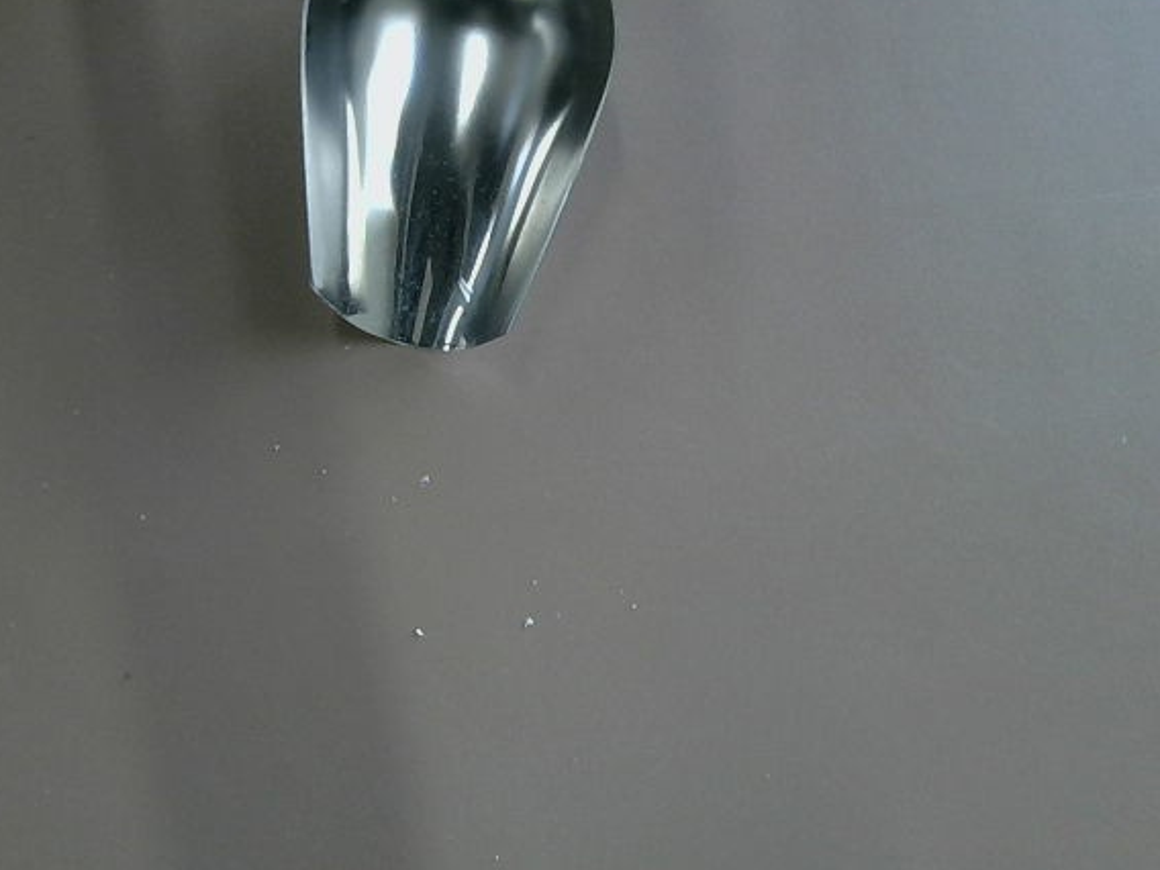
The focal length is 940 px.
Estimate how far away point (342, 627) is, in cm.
33.5
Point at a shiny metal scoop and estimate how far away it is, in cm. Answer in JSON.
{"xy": [456, 21], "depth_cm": 29.4}
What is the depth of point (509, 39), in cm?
29.6
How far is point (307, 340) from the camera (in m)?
0.330
